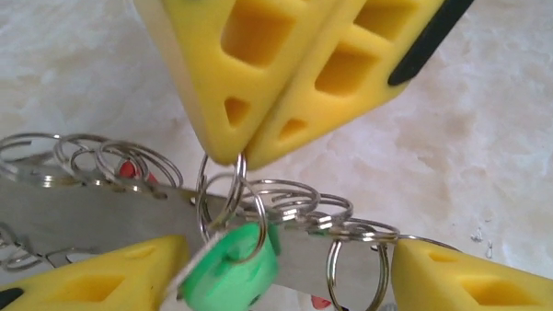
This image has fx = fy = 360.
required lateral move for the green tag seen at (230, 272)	Left
